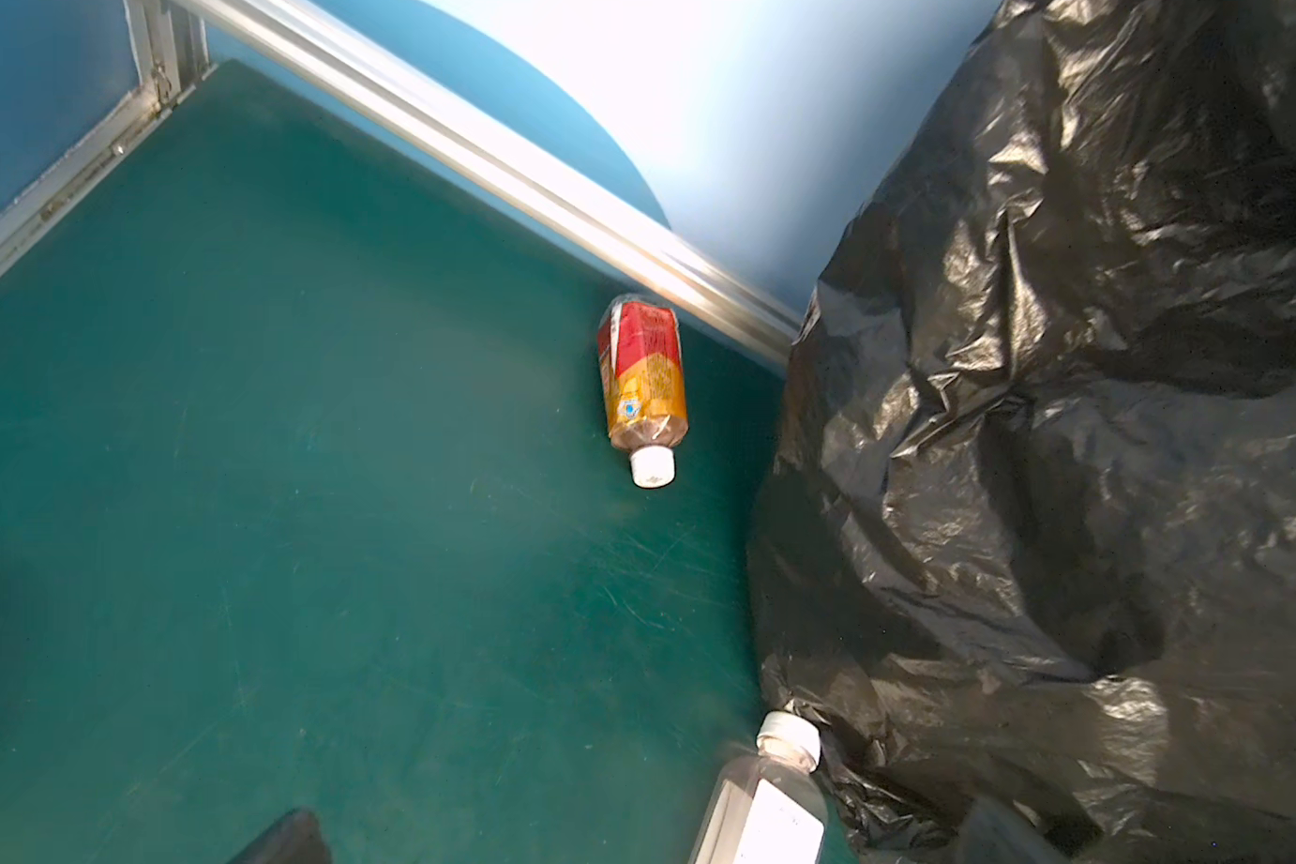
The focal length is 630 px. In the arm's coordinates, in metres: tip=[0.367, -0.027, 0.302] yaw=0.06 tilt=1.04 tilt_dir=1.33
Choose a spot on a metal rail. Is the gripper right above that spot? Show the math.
Metal rail: at (435, 114)
Going straight down, the gripper lands at: (378, 830)
Gap right in the picture ≈ -0.048 m, after correcting for the viewing angle (in raw pixels, the point is right of the landing spot)
Gap up in the picture ≈ 0.388 m
Picture right, in the arm's axes = (cos(yaw), sin(yaw)) = (cos(0.06), sin(0.06)) = (0.998, 0.060)
Picture up, in the arm's axes = (-sin(yaw), cos(yaw)) = (-0.060, 0.998)
Move = gap right × picture right + gap up × picture up = -0.048 × (0.998, 0.060) + 0.388 × (-0.060, 0.998) = (-0.071, 0.384) m
Goal = tip + move = (0.367, -0.027) + (-0.071, 0.384) = (0.296, 0.357) m
Distance to move = √((-0.071)² + 0.384²) = 0.391 m
Lined up (within 0.02 m)? 0.391 ≥ 0.02, so no
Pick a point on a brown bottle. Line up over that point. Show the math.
Brown bottle: at (644, 382)
Going straight down, the gripper lands at: (378, 830)
Gap right in the picture ≈ 0.123 m
Gap up in the picture ≈ 0.259 m
Picture right, in the arm's axes = (cos(yaw), sin(yaw)) = (cos(0.06), sin(0.06)) = (0.998, 0.060)
Picture up, in the arm's axes = (-sin(yaw), cos(yaw)) = (-0.060, 0.998)
Move = gap right × picture right + gap up × picture up = 0.123 × (0.998, 0.060) + 0.259 × (-0.060, 0.998) = (0.107, 0.266) m
Goal = tip + move = (0.367, -0.027) + (0.107, 0.266) = (0.474, 0.239) m
Distance to move = √(0.107² + 0.266²) = 0.287 m
Lined up to begin with (within 0.02 m)? 0.287 ≥ 0.02, so no
